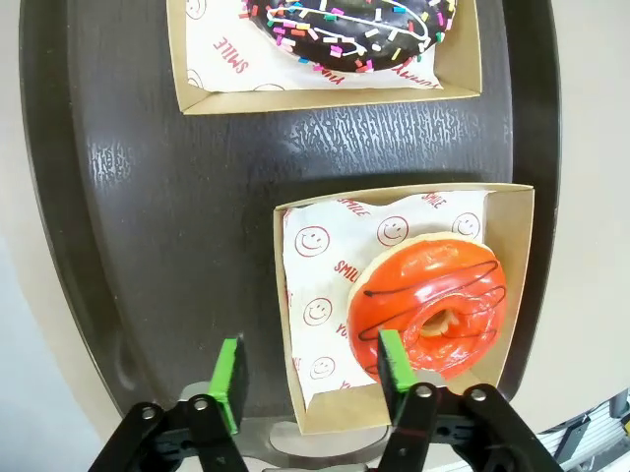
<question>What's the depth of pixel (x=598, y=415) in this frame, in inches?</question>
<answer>21 in.</answer>
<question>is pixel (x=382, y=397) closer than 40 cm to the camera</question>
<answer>Yes.</answer>
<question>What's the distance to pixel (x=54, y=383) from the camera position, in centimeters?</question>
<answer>22 cm.</answer>
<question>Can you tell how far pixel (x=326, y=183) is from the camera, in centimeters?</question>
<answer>18 cm.</answer>
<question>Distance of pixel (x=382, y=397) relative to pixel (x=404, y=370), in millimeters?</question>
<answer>123 mm.</answer>
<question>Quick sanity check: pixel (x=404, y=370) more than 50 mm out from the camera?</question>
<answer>Yes.</answer>
